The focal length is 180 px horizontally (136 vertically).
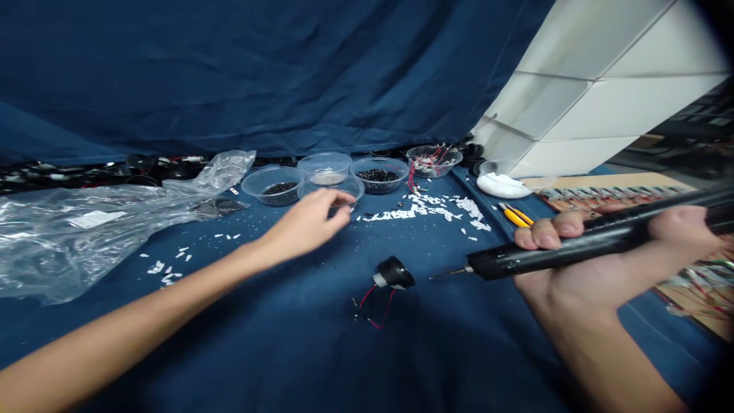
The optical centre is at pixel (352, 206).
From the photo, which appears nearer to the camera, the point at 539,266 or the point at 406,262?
the point at 539,266

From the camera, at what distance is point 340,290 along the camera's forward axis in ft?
0.906

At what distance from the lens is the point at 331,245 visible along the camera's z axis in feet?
1.105

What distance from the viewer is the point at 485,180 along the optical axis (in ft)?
1.363

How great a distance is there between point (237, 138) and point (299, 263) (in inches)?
18.56

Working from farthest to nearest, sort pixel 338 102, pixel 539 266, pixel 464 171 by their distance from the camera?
1. pixel 464 171
2. pixel 338 102
3. pixel 539 266

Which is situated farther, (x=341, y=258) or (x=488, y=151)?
(x=488, y=151)

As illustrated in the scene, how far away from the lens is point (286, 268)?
1.010ft

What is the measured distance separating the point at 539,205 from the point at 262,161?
0.750 meters

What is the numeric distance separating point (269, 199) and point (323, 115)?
1.013 ft

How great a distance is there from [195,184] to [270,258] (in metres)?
0.405

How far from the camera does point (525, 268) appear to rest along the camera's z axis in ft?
0.519

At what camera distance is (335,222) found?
217 millimetres

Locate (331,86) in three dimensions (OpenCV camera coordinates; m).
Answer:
(-0.046, -0.352, 0.400)

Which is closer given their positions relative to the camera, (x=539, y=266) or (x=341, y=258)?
(x=539, y=266)

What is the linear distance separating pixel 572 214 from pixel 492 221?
0.222 metres

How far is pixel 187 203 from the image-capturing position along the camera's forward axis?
381 millimetres

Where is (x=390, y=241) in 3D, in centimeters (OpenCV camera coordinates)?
(7.2, 8.9, 34.2)

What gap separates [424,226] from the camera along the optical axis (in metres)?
0.366

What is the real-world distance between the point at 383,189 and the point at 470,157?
32.0 cm

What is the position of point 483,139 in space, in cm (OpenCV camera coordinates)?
(38.5, -25.9, 53.1)

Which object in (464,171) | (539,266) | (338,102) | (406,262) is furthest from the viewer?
(464,171)

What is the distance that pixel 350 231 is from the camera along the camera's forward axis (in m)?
0.361
